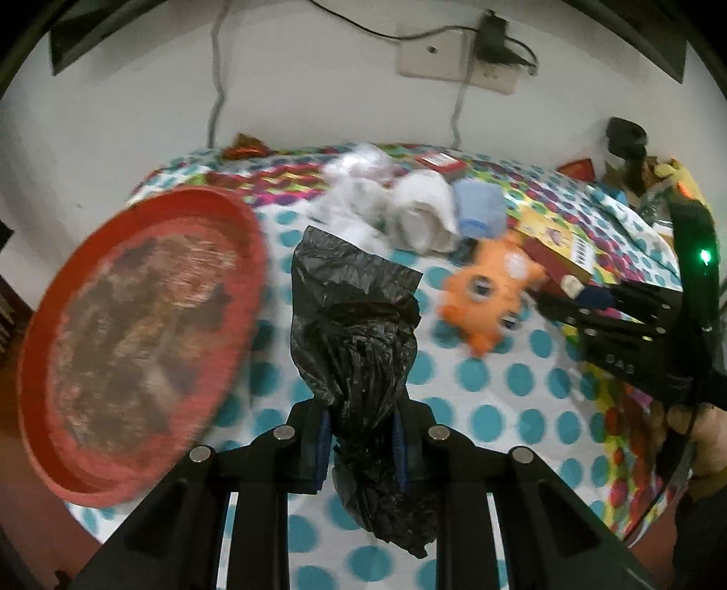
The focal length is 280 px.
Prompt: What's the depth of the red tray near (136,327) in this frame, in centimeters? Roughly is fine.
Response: roughly 19 cm

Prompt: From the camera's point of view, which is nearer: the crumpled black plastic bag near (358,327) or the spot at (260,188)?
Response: the crumpled black plastic bag near (358,327)

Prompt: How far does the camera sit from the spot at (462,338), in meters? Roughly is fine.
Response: roughly 0.19 m

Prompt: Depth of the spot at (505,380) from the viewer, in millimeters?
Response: roughly 168 mm

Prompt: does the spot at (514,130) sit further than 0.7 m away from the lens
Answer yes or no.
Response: no

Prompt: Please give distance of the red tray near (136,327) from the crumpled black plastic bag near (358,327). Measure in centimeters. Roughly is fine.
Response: roughly 22 cm

